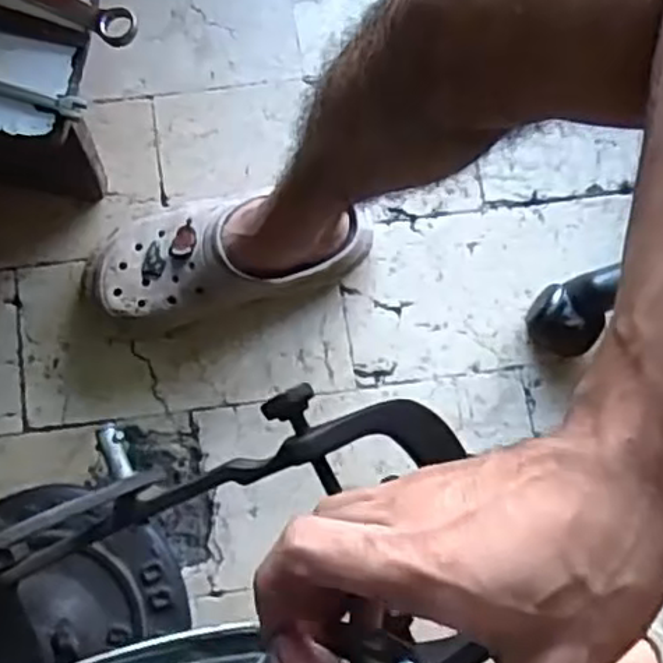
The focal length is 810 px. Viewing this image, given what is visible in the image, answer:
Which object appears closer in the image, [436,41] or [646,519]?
[646,519]

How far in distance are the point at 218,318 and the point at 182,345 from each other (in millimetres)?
41

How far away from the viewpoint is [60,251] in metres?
0.725

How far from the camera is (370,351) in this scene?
2.499ft

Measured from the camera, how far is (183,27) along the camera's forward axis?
77.1 centimetres

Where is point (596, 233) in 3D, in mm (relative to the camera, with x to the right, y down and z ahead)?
(245, -95, 800)

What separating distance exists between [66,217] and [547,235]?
1.493 feet

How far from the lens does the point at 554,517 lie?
0.280 m

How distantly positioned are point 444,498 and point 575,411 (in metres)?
0.057

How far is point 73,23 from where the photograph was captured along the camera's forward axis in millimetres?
510

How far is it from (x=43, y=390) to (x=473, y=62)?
0.526 m

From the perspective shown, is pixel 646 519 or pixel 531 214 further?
pixel 531 214

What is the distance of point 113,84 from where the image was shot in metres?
0.750

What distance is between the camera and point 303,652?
30.4 centimetres

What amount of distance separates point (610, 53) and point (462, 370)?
50.1 cm

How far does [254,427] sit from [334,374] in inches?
3.39

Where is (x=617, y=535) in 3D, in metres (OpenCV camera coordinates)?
(0.086, 0.061, 0.276)

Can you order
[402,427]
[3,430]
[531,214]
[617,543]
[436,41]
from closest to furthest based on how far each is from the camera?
[617,543] < [436,41] < [402,427] < [3,430] < [531,214]

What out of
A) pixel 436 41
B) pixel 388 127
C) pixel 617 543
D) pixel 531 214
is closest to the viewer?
pixel 617 543

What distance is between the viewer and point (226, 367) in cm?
74.1

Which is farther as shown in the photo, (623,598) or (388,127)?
(388,127)

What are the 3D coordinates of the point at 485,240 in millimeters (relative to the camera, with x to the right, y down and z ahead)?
(142, -88, 790)

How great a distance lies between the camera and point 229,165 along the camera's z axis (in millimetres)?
762
